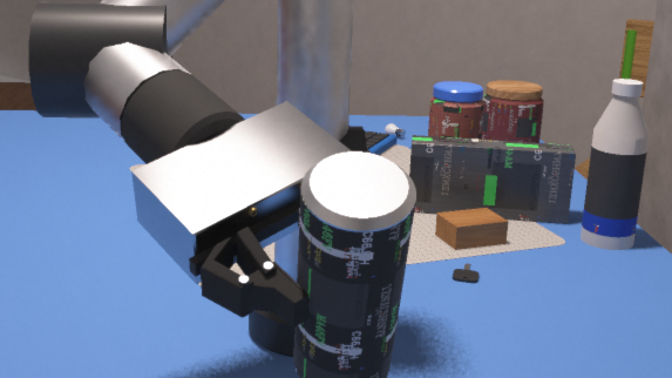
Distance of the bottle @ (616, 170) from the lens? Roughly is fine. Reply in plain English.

Judging by eye, the bottle @ (616, 170) is 96 centimetres from the camera.

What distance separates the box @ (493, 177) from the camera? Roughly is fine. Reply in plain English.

Along the camera's viewing axis, the box @ (493, 177) is 105 centimetres out.

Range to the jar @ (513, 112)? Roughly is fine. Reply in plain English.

The camera's distance to the jar @ (513, 112) comes out to 129 centimetres.

